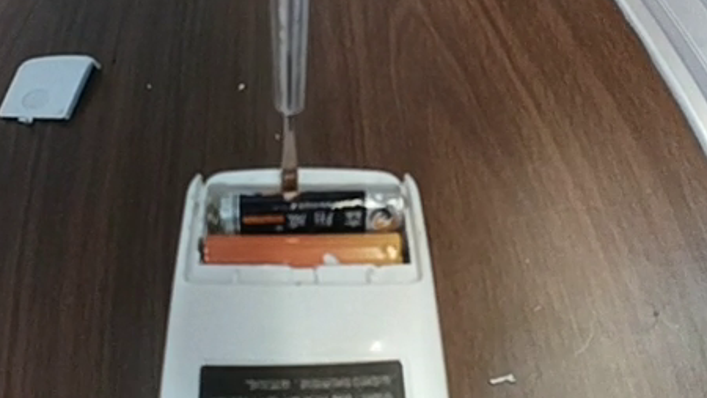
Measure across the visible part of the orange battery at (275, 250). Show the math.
Actual span ~ 4.3 cm
Edges: (203, 251), (402, 249)
Span in pixels = sqrt((402 - 203)**2 + (251 - 249)**2) = 199 px
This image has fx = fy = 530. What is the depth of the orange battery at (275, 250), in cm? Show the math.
Distance = focal length * actual span / span in pixels = 530 * 4.3 / 199 = 11.5 cm
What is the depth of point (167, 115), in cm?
19.9
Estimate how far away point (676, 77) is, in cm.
15.5
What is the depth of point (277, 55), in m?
0.10
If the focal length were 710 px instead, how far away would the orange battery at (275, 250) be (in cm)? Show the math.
Distance = focal length * actual span / span in pixels = 710 * 4.3 / 199 = 15.3 cm
